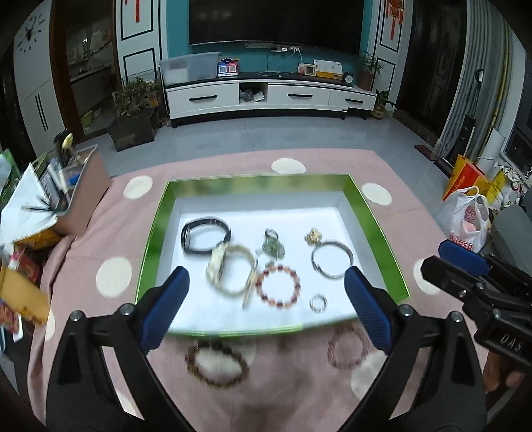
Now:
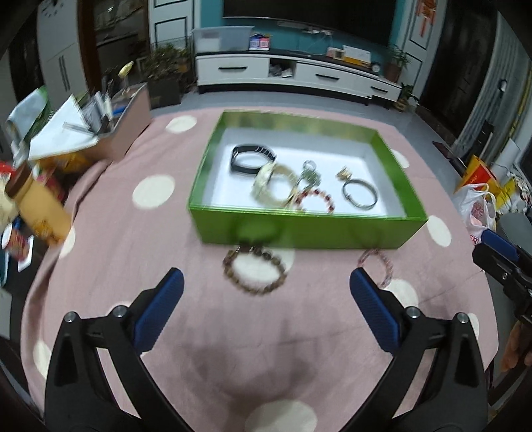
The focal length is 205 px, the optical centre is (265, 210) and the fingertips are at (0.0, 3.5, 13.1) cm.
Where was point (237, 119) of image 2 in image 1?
[188, 186]
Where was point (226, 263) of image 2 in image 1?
[188, 360]
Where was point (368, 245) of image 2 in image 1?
[340, 323]
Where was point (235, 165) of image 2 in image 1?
[187, 248]
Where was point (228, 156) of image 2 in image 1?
[179, 234]
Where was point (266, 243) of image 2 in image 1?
[225, 339]
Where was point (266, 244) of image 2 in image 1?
[225, 340]
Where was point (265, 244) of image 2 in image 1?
[224, 339]
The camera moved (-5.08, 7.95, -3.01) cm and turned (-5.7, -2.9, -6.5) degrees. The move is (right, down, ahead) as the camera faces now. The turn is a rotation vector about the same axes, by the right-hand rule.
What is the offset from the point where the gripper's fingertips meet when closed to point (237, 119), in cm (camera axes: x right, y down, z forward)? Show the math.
Match in image 1: (188, 186)
Lens distortion: too large to triangulate
Depth by eye: about 31.4 cm
Right of the camera: about -4.7 cm
Down from the camera: about -15.2 cm
Offset = (right, down, depth) - fingertips = (-4.7, -15.2, 31.4) - (0.0, 3.5, 13.1) = (-4.7, -18.7, 18.3) cm
Between the fingers? no
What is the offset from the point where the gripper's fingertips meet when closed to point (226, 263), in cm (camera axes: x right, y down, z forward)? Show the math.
Match in image 1: (188, 360)
Lens distortion: too large to triangulate
Depth by eye: about 22.0 cm
Right of the camera: about -4.4 cm
Down from the camera: about 5.9 cm
Offset = (right, down, depth) - fingertips = (-4.4, 5.9, 22.0) - (0.0, 3.5, 13.1) = (-4.4, 2.4, 8.9) cm
Between the fingers? no
